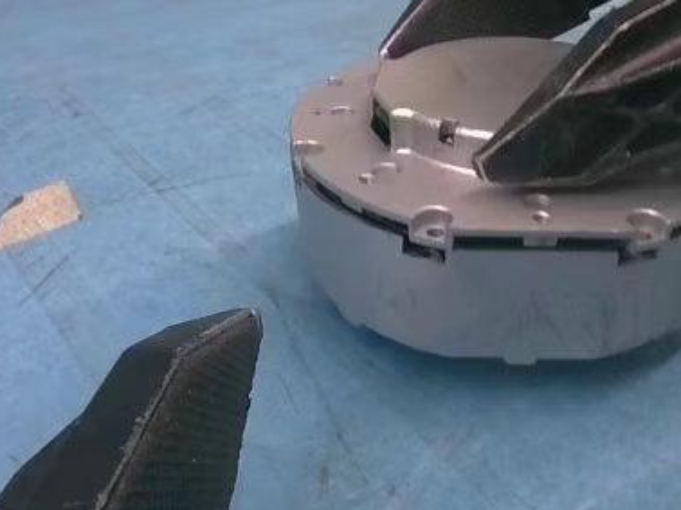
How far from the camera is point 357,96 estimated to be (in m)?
0.16

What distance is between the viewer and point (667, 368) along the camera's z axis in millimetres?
137

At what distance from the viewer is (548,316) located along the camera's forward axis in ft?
0.40

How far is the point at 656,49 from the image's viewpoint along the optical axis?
10.5 cm

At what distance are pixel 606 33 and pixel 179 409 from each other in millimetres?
85

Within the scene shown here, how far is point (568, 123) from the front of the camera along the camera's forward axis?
0.11 metres

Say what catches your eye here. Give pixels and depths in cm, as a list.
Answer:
- motor housing [514,280]: 11.9 cm

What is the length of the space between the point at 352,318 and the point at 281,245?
47 mm

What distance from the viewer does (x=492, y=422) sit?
0.13 meters

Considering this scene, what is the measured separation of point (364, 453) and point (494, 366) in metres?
0.03

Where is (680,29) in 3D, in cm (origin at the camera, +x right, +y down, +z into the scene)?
(5.2, -3.5, 10.5)

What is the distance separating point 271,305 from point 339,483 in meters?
0.05

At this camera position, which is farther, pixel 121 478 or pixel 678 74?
pixel 678 74

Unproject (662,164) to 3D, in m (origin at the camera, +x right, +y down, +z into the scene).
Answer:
(0.058, -0.017, 0.124)

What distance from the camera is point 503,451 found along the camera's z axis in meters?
0.12

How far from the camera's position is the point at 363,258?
0.426ft

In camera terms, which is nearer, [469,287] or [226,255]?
[469,287]

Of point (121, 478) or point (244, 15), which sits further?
point (244, 15)
